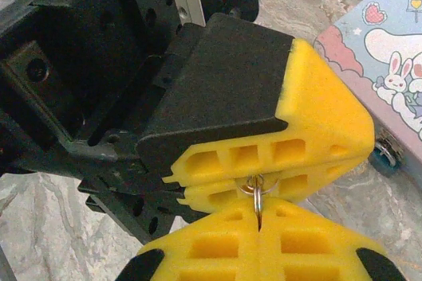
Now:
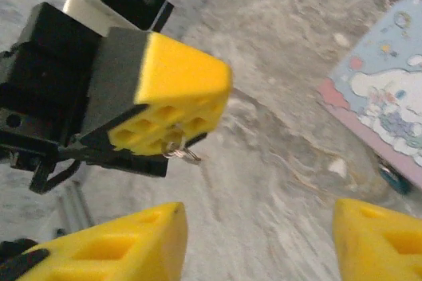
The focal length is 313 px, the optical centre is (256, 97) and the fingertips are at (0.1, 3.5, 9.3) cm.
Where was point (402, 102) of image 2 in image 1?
out of view
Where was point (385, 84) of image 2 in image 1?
[414, 53]
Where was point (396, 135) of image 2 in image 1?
out of view
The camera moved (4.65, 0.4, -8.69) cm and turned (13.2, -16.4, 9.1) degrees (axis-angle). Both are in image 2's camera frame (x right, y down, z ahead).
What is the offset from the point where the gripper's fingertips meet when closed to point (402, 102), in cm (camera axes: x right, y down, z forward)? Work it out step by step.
Same point in image 1: out of view, so can't triangulate
Depth ~ 23.7 cm
Right of the camera = (x - centre x) * depth / focal length = (402 - 256) * 23.7 / 313 = 11.1 cm
Down from the camera = (y - centre y) * depth / focal length = (102 - 97) * 23.7 / 313 = 0.4 cm
From the fingertips = (right, down, depth) - fingertips = (11.1, 0.4, 23.7) - (0.1, 3.5, 9.3) = (11.0, -3.1, 14.4) cm
Between the fingers? no
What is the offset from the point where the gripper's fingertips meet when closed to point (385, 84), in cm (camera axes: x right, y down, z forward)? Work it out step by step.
Same point in image 1: (414, 53)
Lens distortion: small
Without the rotation = (414, 53) rotated by (-13.2, 16.4, -9.1) degrees = (539, 87)
Disparity in x = 539 - 385 = 154 px
Pixels from centre = 539 - 256 = 283 px
Depth = (focal length * move right - pixels from centre * move ahead) / disparity = (313 * 4.65 - 283 * (-8.69)) / 154 = (1455.45 - (-2459.27)) / 154 = 3914.72 / 154 = 25.4 cm
Right of the camera = (x - centre x) * depth / focal length = (385 - 256) * 25.4 / 313 = 10.5 cm
Down from the camera = (y - centre y) * depth / focal length = (84 - 97) * 25.4 / 313 = -1.1 cm
From the fingertips = (right, down, depth) - fingertips = (10.5, -1.1, 25.4) - (0.1, 3.5, 9.3) = (10.4, -4.6, 16.1) cm
Between the fingers? no
